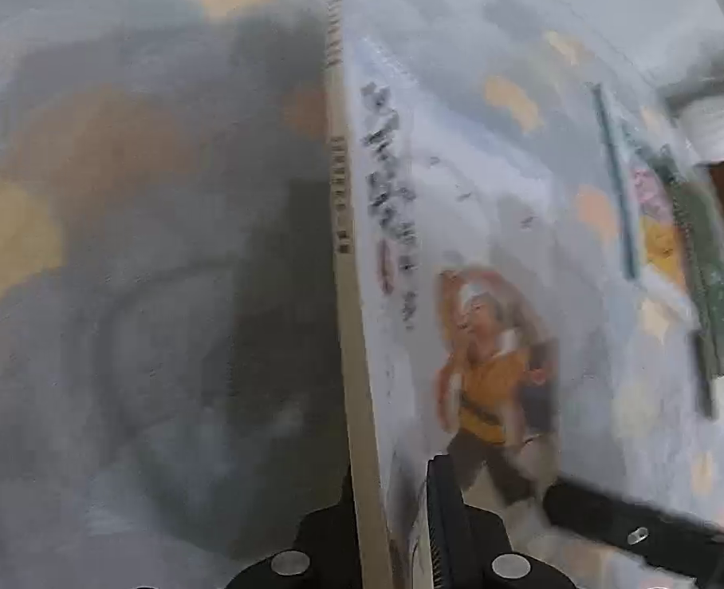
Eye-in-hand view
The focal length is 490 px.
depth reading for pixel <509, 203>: 0.240 metres
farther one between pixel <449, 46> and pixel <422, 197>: pixel <449, 46>
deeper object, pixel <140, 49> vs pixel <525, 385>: pixel <525, 385>
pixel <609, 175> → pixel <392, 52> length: 0.207 metres
